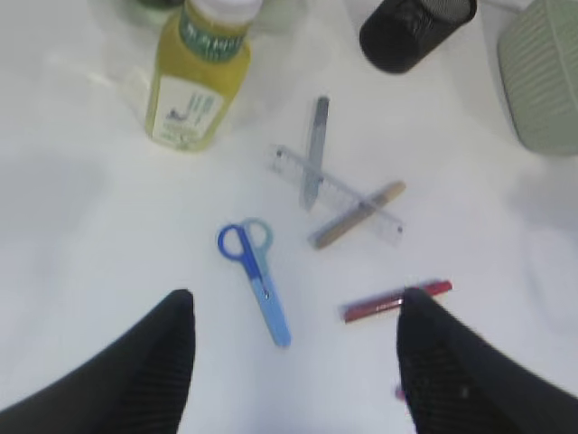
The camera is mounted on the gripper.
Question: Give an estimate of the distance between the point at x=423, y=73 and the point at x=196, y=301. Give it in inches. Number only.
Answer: 15.1

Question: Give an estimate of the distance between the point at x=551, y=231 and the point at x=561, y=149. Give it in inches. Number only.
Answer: 4.0

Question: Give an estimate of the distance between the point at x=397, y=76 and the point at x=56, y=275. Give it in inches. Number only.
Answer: 16.4

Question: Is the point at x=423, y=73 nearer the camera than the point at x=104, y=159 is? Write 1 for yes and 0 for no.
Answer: 0

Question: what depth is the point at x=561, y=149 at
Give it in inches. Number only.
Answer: 21.9

